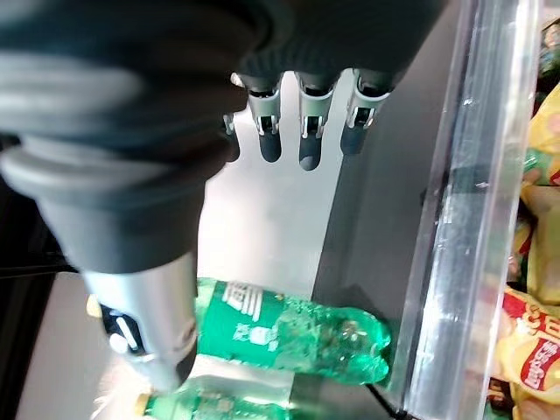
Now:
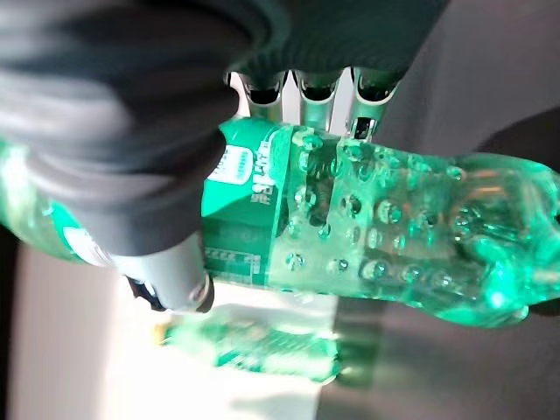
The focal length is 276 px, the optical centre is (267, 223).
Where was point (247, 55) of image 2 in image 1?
on the gripper
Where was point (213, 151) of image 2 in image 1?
on the gripper
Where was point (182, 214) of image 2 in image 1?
on the gripper
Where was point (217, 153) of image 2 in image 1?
on the gripper
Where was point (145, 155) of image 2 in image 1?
on the gripper
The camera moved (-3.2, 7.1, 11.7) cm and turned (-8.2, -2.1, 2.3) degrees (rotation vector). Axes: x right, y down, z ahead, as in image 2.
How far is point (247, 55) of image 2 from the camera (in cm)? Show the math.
Same point in image 1: it moves with the camera, so can't triangulate
Depth ≈ 5.7 cm
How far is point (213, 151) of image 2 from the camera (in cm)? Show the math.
Same point in image 1: it moves with the camera, so can't triangulate
Depth ≈ 6.5 cm
